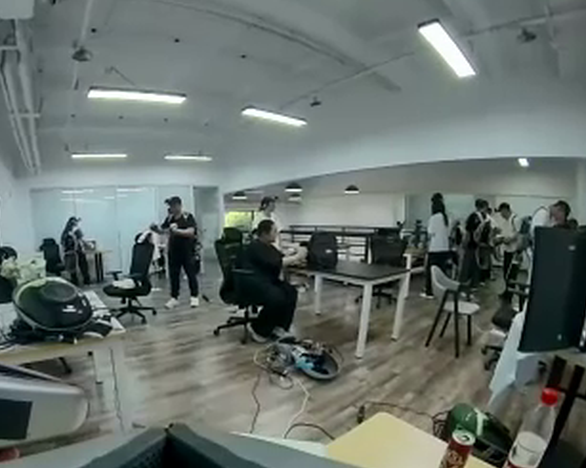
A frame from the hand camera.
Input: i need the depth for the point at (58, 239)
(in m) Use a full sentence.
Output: The camera is separated from the point at (58, 239) by 4.544 metres.
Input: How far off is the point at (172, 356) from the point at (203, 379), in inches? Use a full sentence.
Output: The segment joining the point at (203, 379) and the point at (172, 356) has a length of 20.9 inches.
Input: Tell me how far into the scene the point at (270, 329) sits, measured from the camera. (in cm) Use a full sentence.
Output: Seen from the camera, the point at (270, 329) lies at a depth of 296.9 centimetres.
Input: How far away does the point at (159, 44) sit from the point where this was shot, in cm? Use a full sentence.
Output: The estimated depth of the point at (159, 44) from the camera is 328.0 centimetres.
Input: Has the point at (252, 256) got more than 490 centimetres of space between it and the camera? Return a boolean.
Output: false
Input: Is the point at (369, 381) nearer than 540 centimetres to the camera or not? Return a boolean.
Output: true
